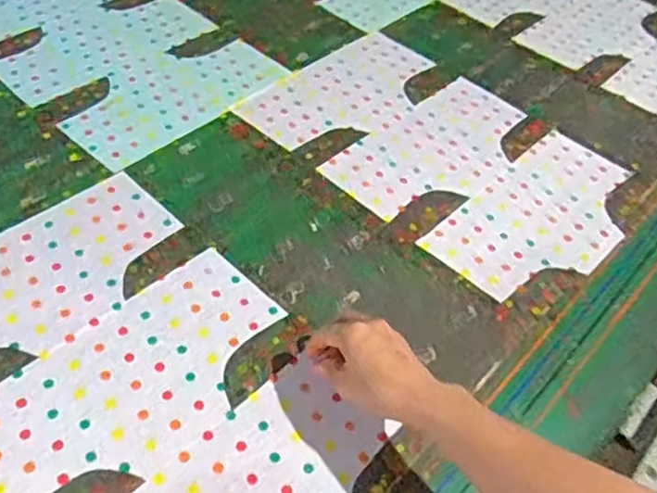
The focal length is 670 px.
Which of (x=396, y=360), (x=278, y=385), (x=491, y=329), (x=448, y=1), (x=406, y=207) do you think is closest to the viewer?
(x=396, y=360)

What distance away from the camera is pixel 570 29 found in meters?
1.161

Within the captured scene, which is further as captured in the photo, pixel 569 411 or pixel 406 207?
pixel 406 207

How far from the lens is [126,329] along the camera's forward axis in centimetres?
66.4

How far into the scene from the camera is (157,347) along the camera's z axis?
0.656 metres

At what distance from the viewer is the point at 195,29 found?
1043 millimetres

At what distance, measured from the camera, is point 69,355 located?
63.7 centimetres

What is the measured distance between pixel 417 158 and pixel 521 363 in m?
0.316

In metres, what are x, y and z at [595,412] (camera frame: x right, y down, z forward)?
(0.269, 0.168, 0.688)

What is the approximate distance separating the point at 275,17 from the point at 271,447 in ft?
2.423

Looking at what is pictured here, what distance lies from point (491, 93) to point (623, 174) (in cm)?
22.6

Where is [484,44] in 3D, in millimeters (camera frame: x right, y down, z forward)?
(258, -335, 1124)

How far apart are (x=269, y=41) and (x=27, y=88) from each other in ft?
1.190

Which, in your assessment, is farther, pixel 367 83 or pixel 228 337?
pixel 367 83

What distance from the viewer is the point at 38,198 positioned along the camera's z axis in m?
0.769

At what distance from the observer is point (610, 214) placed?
85.3 cm

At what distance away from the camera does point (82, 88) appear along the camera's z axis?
912mm

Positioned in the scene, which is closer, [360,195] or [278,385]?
[278,385]

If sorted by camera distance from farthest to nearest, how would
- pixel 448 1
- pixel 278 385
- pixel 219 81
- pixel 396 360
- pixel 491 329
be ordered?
pixel 448 1 → pixel 219 81 → pixel 491 329 → pixel 278 385 → pixel 396 360

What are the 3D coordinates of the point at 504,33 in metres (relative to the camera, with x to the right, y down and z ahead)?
(0.297, -0.359, 1.143)

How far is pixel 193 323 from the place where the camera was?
67.8cm

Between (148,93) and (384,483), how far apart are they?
0.613 metres

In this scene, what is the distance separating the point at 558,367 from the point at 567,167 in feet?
1.056
